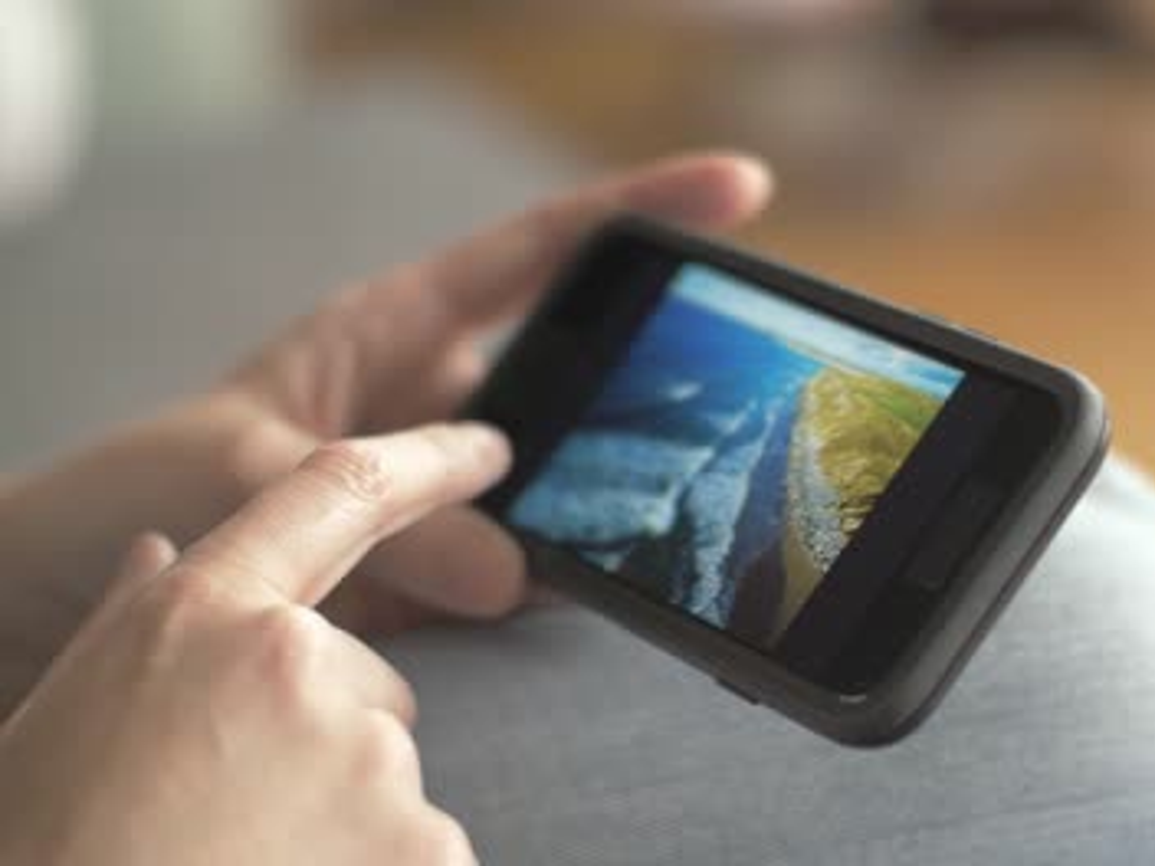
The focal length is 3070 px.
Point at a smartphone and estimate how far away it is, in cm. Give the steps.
Position in the image: (779, 474)
Edges: (497, 369), (1035, 559)
Size in the image = √((1035 - 497)² + (559 - 369)²) = 571 px
Physical size ≈ 10.5 cm
Distance = focal length × physical size / size in the image = 3070 × 10.5 / 571 = 56.5 cm
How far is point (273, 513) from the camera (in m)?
0.518
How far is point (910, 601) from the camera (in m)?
0.529
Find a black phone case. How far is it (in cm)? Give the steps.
Position in the image: (976, 578)
Edges: (693, 664), (1061, 369)
Size in the image = √((1061 - 693)² + (664 - 369)²) = 472 px
Physical size ≈ 8.0 cm
Distance = focal length × physical size / size in the image = 3070 × 8.0 / 472 = 52.0 cm
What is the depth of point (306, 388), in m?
0.653
